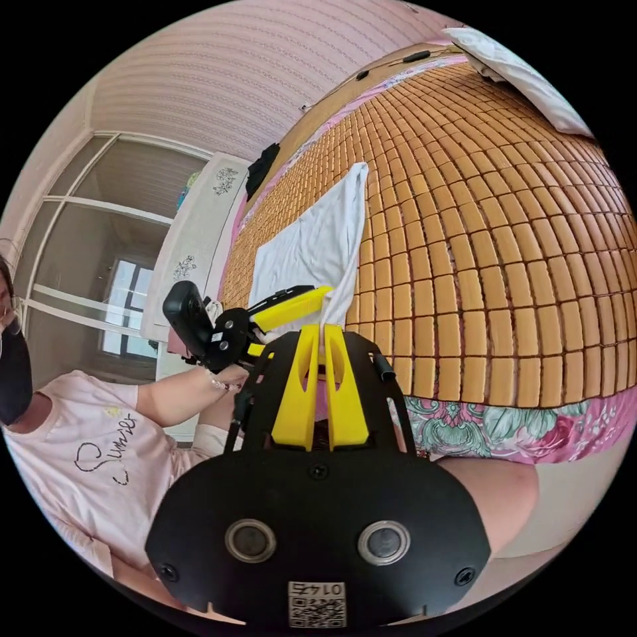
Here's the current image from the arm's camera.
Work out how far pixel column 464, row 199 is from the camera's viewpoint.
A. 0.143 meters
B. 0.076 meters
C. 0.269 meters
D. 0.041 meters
A
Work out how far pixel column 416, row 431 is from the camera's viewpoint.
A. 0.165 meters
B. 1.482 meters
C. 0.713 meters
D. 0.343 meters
A
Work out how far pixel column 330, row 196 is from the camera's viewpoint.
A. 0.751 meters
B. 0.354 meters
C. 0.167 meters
B
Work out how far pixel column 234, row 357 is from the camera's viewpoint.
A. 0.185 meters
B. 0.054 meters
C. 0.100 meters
A
